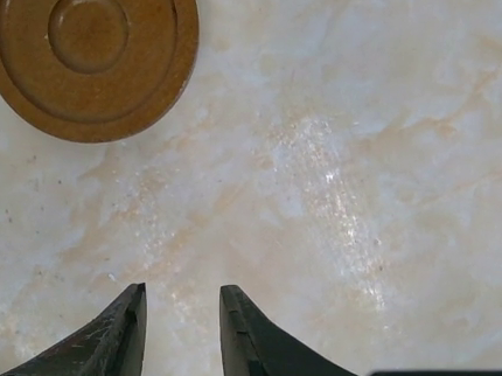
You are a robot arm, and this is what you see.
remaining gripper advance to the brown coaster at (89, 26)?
Around 14.1 centimeters to go.
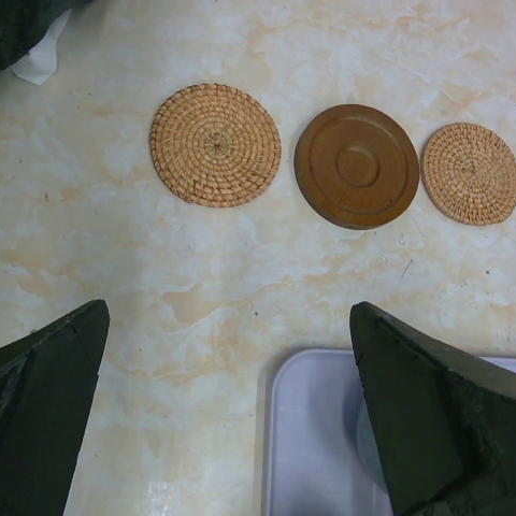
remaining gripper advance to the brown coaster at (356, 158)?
Around 21.3 centimeters to go.
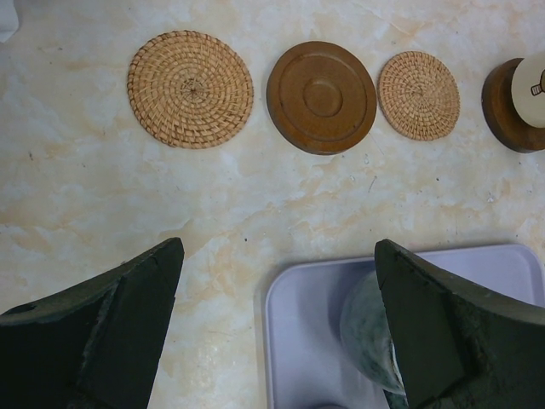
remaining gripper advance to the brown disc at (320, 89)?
Around 20.6 centimeters to go.
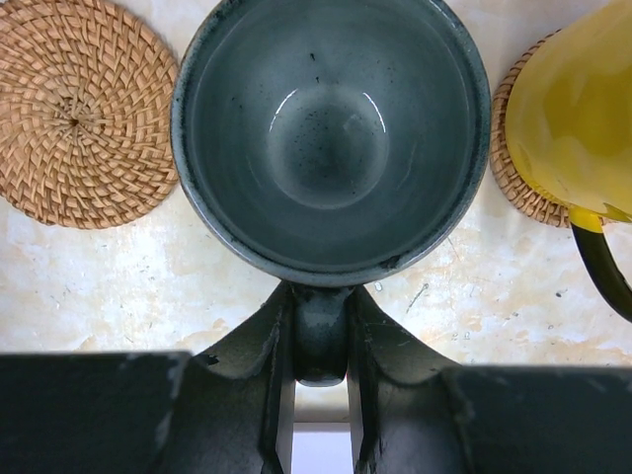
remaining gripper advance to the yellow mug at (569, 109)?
Around 3.3 centimeters to go.
